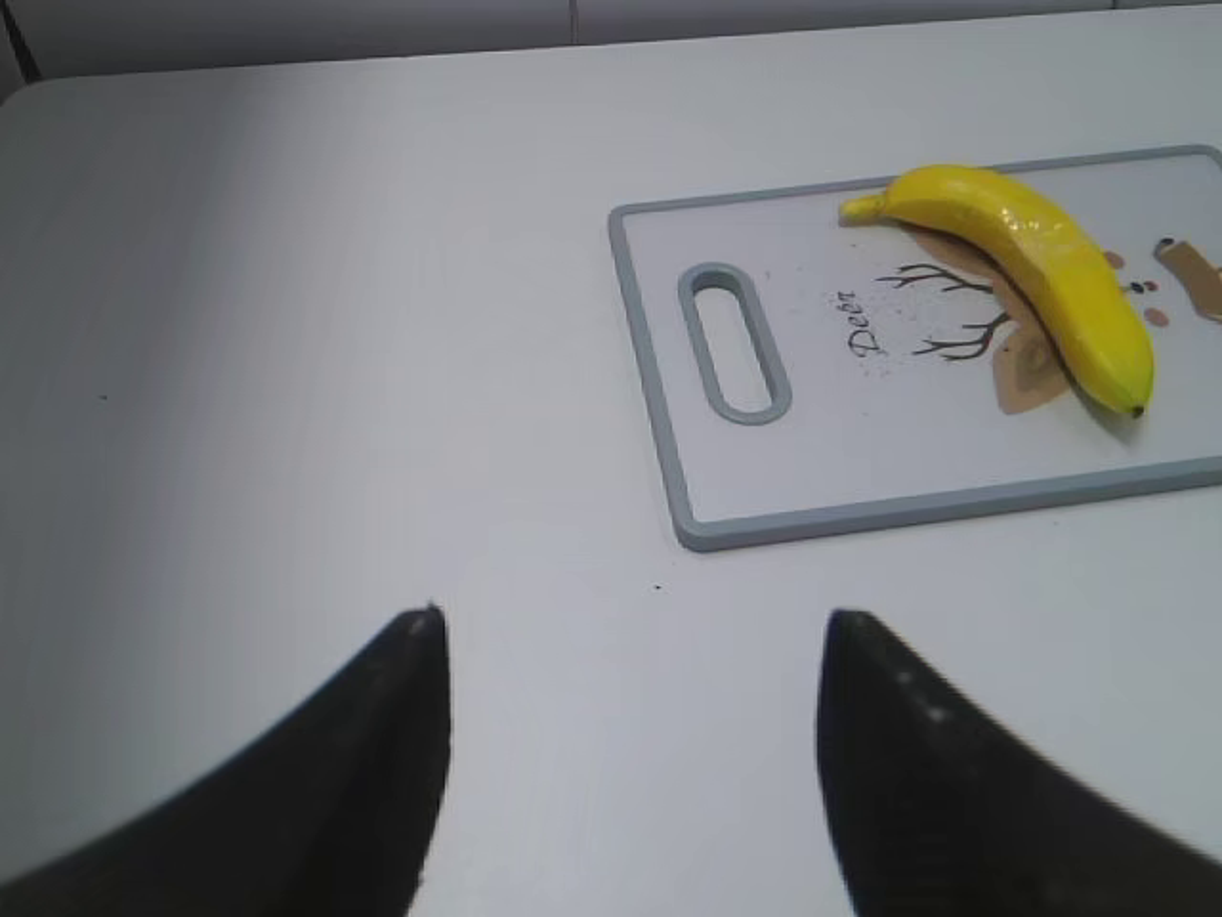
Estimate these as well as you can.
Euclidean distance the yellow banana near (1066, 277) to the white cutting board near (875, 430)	4.7 inches
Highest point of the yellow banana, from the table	1.5 inches
